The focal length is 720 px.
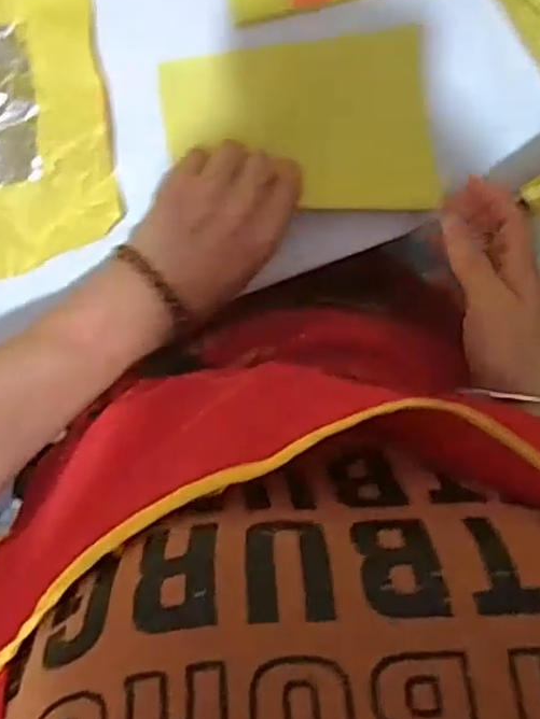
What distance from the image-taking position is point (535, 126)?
0.438 m

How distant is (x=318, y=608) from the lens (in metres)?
0.181

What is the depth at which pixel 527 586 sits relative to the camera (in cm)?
18.5

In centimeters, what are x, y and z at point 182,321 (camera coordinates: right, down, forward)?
(-4.6, -2.2, 37.6)

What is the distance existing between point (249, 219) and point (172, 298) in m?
0.058

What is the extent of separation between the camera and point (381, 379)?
0.408 meters

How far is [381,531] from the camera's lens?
0.199 meters

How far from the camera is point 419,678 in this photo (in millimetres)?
172

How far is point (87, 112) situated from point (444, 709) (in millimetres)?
368

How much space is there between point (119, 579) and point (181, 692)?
0.035 metres

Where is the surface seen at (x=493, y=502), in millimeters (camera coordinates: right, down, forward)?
(65, 40, 214)

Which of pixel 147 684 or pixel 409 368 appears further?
pixel 409 368

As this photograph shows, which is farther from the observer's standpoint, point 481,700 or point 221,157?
point 221,157

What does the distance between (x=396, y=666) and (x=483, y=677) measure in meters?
0.020

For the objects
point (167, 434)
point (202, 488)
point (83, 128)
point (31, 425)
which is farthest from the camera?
point (83, 128)

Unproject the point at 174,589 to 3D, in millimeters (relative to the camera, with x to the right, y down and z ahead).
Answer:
(-23, 55, 183)

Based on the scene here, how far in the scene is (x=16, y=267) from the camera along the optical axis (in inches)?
17.15

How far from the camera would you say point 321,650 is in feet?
0.573

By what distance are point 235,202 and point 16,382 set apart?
0.141 meters

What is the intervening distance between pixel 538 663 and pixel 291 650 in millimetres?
57

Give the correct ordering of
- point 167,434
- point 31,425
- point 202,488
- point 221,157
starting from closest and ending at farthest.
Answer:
1. point 202,488
2. point 167,434
3. point 31,425
4. point 221,157

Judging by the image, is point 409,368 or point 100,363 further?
point 409,368

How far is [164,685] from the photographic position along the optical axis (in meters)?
0.169
